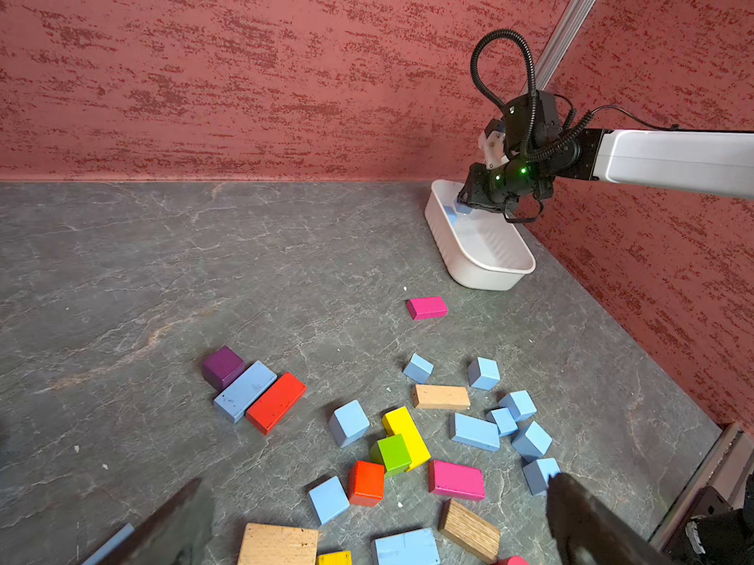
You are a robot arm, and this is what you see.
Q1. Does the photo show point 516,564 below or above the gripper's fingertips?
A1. Below.

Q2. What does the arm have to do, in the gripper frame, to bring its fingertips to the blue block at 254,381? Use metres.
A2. Left: 0.135 metres, down: 0.150 metres, forward: 0.227 metres.

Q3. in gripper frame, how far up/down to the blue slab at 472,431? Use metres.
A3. Down: 0.235 metres.

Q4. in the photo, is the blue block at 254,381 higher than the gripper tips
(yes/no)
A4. Yes.

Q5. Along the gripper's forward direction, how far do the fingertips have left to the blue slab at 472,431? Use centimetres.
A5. About 24.1 centimetres.

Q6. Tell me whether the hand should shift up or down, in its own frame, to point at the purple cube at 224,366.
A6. Down.

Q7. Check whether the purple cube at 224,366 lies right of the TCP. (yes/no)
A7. No.

